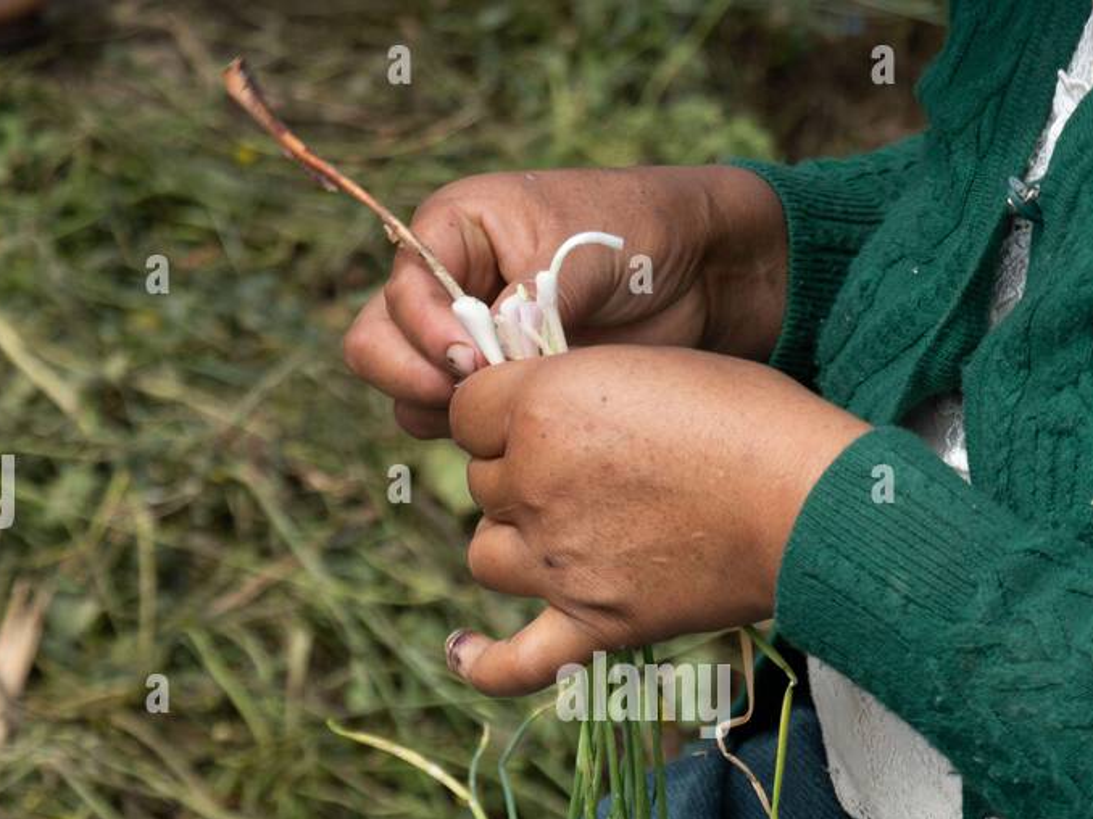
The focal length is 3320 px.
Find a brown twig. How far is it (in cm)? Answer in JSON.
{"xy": [329, 173], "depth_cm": 110.5}
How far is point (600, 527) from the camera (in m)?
1.026
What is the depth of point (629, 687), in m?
1.097
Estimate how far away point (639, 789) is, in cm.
113.6
